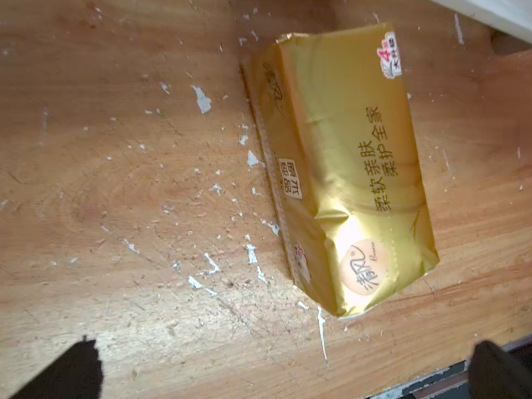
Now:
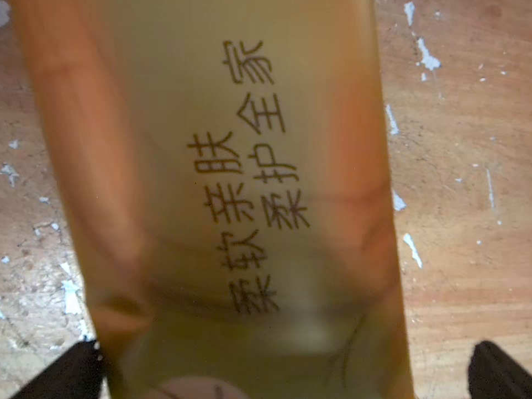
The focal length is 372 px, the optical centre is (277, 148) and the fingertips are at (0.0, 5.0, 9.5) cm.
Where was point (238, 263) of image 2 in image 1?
[376, 190]
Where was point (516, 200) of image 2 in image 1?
[459, 164]
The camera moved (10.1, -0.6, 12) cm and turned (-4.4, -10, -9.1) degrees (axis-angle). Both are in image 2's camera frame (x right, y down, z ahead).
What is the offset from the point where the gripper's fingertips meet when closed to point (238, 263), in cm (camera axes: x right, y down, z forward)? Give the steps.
Same point in image 1: (376, 190)
Lens distortion: small
Corrected for the turn = (376, 190) rotated by (4.4, 10, 9.1) degrees = (442, 184)
Disparity in x = 442 - 238 = 204 px
Pixels from centre = 442 - 277 = 165 px
Depth = (focal length · move right - pixels from centre · move ahead) / disparity = (372 · 10.1 - 165 · 12) / 204 = (3757.2 - 1980) / 204 = 1777.2 / 204 = 8.7 cm
Right of the camera ≈ -0.9 cm
Down from the camera ≈ 2.5 cm
Offset = (right, down, depth) - fingertips = (-0.9, 2.5, 8.7) - (0.0, 5.0, 9.5) = (-0.9, -2.5, -0.8) cm
Between the fingers? no
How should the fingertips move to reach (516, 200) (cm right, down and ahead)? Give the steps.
Same point in image 1: (459, 164)
Lens distortion: small
Corrected for the turn = (459, 164) rotated by (4.4, 10, 9.1) degrees = (544, 173)
Disparity in x = 544 - 516 = 28 px
Pixels from centre = 544 - 277 = 267 px
Depth = (focal length · move right - pixels from centre · move ahead) / disparity = (372 · 10.1 - 267 · 12) / 28 = (3757.2 - 3204) / 28 = 553.2 / 28 = 19.8 cm
Right of the camera ≈ 12.7 cm
Down from the camera ≈ 2.6 cm
Offset = (right, down, depth) - fingertips = (12.7, 2.6, 19.8) - (0.0, 5.0, 9.5) = (12.7, -2.4, 10.3) cm
Between the fingers? no
